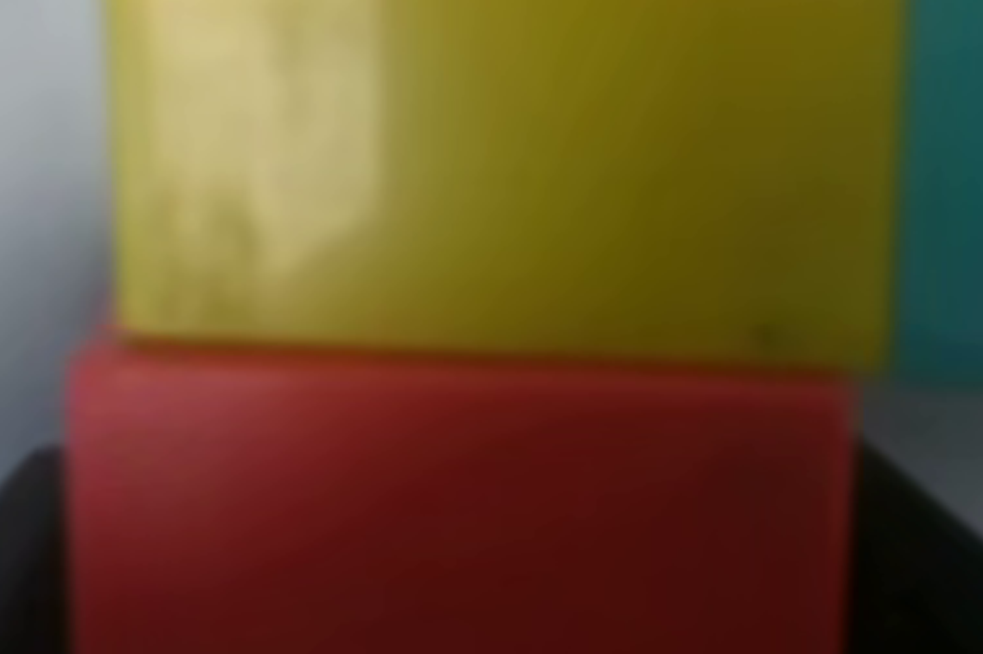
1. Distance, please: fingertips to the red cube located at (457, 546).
around 2.7cm
